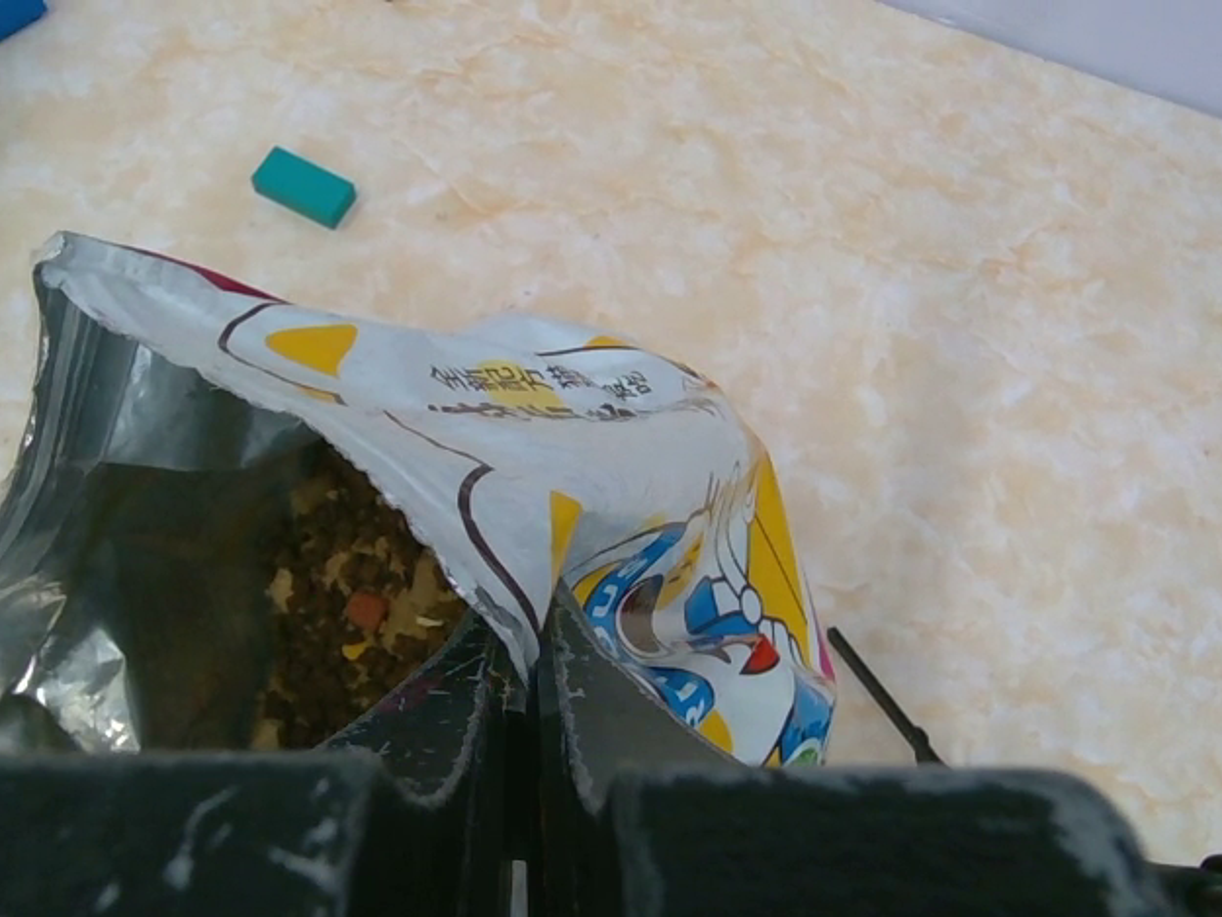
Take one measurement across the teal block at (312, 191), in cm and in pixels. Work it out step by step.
True size ~ 5.2 cm
Endpoints: (260, 166), (346, 208)
Size in pixels = sqrt((346 - 260)**2 + (208 - 166)**2) = 96 px
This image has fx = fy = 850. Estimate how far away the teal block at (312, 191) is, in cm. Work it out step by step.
Distance = focal length * true size / size in pixels = 850 * 5.2 / 96 = 46.0 cm
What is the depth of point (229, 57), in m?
0.489
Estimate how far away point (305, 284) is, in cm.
44.9
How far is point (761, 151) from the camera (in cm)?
51.1
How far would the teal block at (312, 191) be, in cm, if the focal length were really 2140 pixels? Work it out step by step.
Distance = focal length * true size / size in pixels = 2140 * 5.2 / 96 = 115.9 cm
